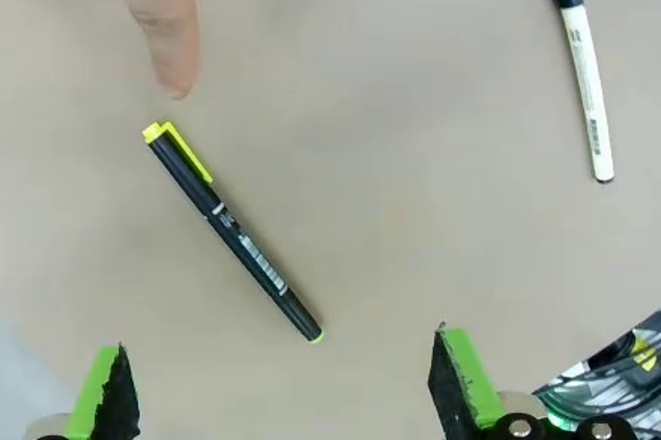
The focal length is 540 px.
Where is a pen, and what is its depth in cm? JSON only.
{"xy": [164, 140], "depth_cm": 23.8}
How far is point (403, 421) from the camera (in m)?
0.293
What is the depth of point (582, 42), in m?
0.212
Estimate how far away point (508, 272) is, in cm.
25.9
